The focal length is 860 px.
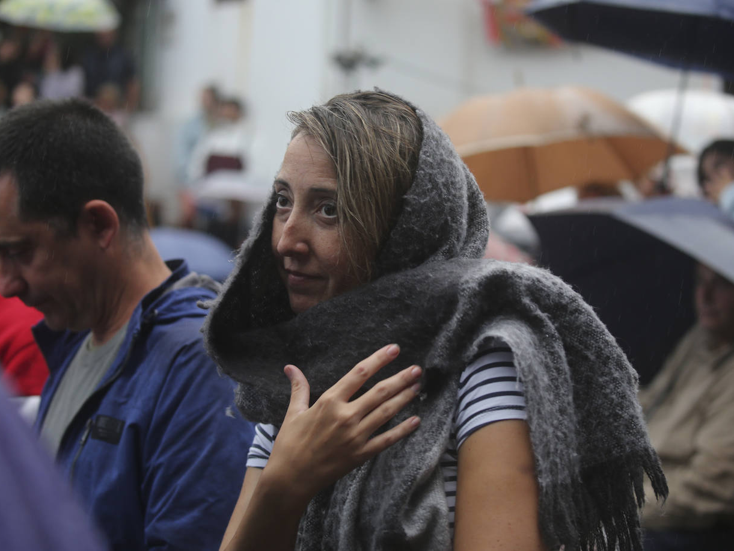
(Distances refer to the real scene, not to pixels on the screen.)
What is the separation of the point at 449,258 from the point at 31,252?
1291mm

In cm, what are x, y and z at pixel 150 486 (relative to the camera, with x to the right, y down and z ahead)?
(-53, 52, 213)

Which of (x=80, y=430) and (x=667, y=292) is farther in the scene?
(x=667, y=292)

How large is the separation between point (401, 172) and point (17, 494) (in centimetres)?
116

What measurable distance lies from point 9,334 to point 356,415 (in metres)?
1.98

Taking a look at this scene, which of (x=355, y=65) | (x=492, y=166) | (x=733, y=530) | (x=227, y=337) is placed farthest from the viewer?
(x=355, y=65)

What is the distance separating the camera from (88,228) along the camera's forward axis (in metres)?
2.45

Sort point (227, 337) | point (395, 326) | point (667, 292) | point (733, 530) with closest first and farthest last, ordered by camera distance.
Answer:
point (395, 326)
point (227, 337)
point (733, 530)
point (667, 292)

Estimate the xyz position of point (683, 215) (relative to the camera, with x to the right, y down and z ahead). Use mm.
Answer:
(1458, -278, 3946)

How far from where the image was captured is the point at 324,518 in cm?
174

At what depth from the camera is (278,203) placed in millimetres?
1941

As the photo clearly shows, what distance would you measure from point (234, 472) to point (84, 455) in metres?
0.41

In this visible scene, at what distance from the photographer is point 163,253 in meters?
5.64

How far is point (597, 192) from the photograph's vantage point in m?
6.61

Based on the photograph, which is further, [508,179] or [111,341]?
[508,179]

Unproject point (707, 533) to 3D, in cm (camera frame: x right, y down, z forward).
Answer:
(144, 109, 361)

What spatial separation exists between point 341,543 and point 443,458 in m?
0.25

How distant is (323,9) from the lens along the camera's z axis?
11.7 meters

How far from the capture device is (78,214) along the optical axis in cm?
244

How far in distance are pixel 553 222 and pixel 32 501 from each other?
4.32 meters

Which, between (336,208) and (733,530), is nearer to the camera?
(336,208)

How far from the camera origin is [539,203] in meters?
9.92

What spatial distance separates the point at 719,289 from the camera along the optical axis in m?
3.97
